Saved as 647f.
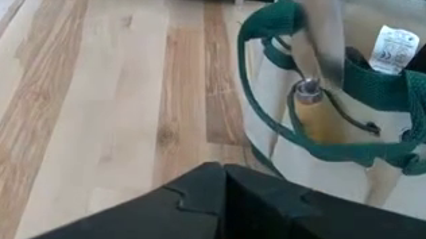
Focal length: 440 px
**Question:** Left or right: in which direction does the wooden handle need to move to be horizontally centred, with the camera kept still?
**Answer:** left

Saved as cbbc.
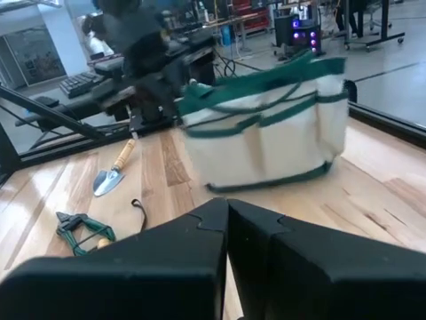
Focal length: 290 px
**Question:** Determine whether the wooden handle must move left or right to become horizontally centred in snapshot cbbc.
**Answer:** right

